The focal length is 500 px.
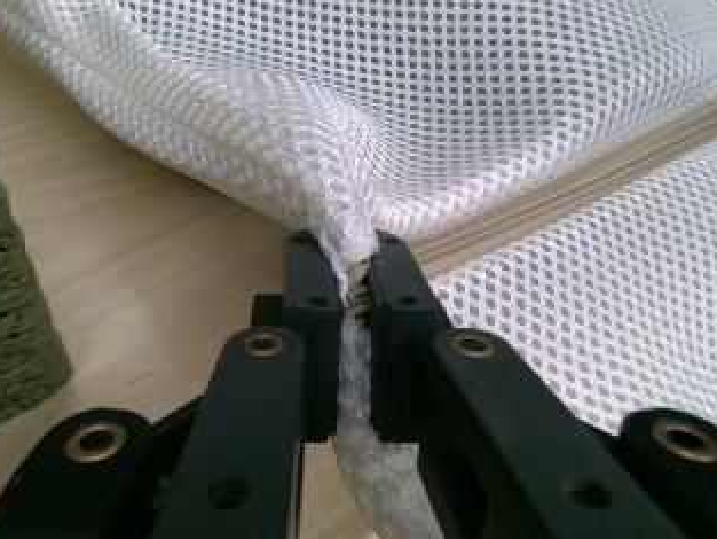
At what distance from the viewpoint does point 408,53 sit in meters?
0.193

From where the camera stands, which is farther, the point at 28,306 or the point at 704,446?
the point at 28,306

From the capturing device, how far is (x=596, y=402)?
0.152 meters

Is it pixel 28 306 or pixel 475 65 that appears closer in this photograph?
pixel 28 306

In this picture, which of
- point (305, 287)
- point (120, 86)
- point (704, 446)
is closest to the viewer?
point (704, 446)

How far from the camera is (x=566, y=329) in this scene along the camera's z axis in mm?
156

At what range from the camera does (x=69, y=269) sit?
168 millimetres

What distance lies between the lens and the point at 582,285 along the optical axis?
0.546 ft

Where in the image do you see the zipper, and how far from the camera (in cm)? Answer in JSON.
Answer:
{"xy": [601, 177], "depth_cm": 18.7}

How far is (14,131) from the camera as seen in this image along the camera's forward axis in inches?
7.33

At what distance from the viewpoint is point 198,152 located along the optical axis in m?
0.135

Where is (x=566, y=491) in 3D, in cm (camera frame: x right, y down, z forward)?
(2.1, 2.2, 5.2)

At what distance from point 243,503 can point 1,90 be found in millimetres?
223

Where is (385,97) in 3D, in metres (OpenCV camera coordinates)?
(0.010, -0.064, 0.188)

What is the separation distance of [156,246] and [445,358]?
0.469 feet

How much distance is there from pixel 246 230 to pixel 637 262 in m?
0.144

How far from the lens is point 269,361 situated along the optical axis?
2.83 inches

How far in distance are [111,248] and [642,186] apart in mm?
196
